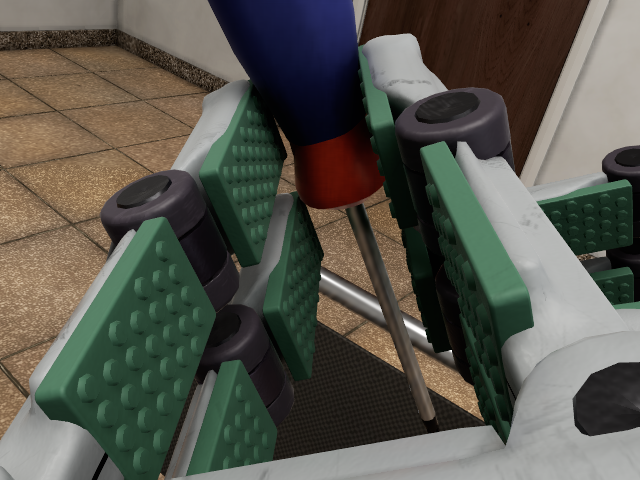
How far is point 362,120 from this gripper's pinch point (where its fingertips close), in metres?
0.018

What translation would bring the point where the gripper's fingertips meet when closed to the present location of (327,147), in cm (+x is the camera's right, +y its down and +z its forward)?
(-0.2, -1.0, -0.2)

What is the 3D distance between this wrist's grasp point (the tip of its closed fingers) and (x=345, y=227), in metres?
1.862

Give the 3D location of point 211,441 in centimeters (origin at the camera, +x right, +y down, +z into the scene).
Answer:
(-1.6, 3.0, 8.8)

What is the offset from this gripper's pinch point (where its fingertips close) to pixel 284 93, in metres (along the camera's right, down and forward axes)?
(-0.011, -0.020, -0.009)

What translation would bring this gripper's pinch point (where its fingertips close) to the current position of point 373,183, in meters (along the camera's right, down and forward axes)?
(0.008, -0.003, 0.003)

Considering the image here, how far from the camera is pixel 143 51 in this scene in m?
3.174

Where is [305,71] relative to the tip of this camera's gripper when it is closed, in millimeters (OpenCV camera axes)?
(-7, -23, -13)

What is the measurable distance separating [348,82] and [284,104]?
0.55 inches

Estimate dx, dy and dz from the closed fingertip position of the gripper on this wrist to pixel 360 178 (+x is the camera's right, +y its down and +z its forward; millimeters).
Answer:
(5, -4, 1)

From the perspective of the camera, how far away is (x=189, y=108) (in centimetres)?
267.9

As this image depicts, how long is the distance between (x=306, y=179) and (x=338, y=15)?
0.036 m

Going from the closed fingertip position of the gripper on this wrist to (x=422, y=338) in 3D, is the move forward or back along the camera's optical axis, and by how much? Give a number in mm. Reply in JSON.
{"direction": "forward", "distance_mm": 250}

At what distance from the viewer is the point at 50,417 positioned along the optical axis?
0.201 feet

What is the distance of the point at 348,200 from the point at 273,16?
42 millimetres

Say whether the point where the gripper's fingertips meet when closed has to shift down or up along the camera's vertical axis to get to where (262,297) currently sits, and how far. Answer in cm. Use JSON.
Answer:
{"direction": "down", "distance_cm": 2.1}

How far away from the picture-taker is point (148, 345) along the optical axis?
0.075 m

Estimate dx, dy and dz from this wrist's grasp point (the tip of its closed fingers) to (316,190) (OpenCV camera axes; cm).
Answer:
(-0.5, -0.1, 0.3)

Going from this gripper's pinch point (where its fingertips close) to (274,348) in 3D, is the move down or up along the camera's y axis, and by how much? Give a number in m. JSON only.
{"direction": "down", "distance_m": 0.031}

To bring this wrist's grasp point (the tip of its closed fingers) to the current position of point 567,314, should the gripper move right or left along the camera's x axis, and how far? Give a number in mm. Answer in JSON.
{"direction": "right", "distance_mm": 18}
